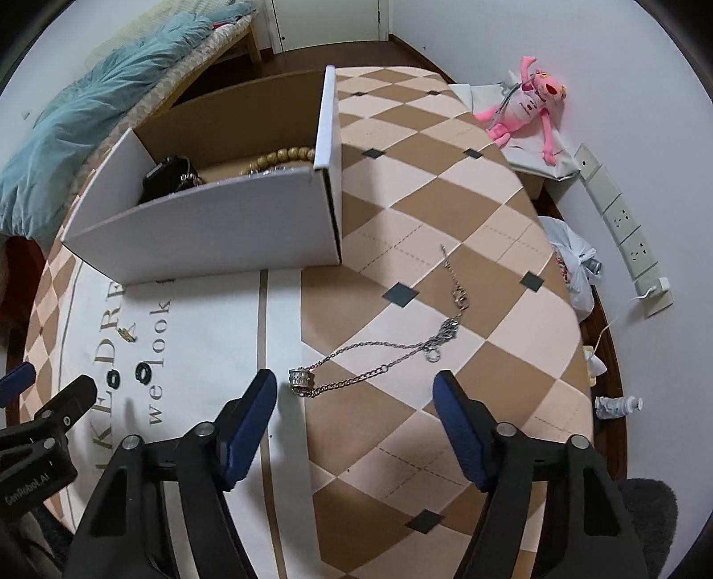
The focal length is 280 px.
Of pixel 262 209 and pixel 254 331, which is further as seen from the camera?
pixel 254 331

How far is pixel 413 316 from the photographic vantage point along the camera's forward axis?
0.459 ft

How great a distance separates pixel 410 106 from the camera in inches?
8.71

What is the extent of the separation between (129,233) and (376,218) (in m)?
0.145

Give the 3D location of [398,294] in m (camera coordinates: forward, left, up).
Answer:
(0.145, -0.023, 0.004)

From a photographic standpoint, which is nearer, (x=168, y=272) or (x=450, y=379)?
(x=450, y=379)

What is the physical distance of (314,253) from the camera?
14.2cm

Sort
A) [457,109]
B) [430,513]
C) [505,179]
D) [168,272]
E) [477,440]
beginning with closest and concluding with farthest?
1. [477,440]
2. [430,513]
3. [168,272]
4. [505,179]
5. [457,109]

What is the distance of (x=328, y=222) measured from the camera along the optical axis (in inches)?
4.62

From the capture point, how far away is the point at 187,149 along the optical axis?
176 mm

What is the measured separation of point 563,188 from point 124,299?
0.921 meters

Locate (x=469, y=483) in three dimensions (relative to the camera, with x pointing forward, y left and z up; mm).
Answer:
(106, -57, -89)

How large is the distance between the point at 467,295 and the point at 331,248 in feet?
0.255

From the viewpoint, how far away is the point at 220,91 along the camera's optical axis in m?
0.136

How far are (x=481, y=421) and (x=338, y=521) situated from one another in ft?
0.286

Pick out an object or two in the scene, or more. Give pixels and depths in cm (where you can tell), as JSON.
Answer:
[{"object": "silver chain necklace", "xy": [383, 352]}, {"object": "ring pendant", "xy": [300, 379]}, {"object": "pink plush toy", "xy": [526, 103], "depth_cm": 47.0}, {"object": "round table", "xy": [446, 201], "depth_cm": 16.8}, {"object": "power strip", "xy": [624, 232]}, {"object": "plastic bag", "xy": [575, 263], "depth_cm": 43.1}]

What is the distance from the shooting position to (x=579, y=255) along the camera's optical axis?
0.447 m

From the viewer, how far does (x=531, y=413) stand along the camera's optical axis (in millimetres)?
115
